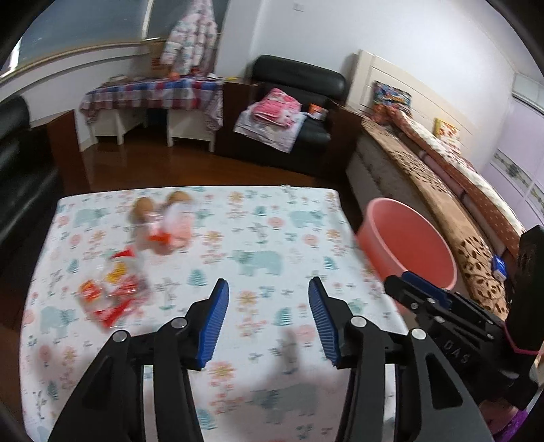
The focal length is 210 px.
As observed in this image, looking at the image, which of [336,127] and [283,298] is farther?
[336,127]

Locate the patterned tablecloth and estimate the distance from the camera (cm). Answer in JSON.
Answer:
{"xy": [258, 238], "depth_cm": 28.8}

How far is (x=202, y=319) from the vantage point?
81mm

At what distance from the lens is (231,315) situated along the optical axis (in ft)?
0.672

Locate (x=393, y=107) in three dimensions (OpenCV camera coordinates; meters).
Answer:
(1.005, -1.004, 1.268)

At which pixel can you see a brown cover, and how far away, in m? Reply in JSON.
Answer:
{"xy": [442, 190], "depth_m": 0.633}

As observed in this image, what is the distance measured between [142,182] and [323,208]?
45.96 inches

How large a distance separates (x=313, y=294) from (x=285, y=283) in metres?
0.140

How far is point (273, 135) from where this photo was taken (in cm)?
119.9

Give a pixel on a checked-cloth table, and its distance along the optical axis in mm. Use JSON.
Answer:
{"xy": [153, 95], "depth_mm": 1068}

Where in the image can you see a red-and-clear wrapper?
(112,292)

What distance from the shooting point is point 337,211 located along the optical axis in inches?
13.99

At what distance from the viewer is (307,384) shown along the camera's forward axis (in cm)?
16.4

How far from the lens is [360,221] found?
116.2 centimetres

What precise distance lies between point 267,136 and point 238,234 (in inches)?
43.03

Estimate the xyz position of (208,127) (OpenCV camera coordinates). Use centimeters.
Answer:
(-41.2, -68.8, 123.9)

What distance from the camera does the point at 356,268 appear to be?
28.2 centimetres

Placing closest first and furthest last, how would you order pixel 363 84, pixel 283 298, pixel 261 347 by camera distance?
pixel 261 347 → pixel 283 298 → pixel 363 84

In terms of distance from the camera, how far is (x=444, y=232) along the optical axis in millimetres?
480

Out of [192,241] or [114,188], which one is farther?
[114,188]

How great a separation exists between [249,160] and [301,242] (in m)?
1.224
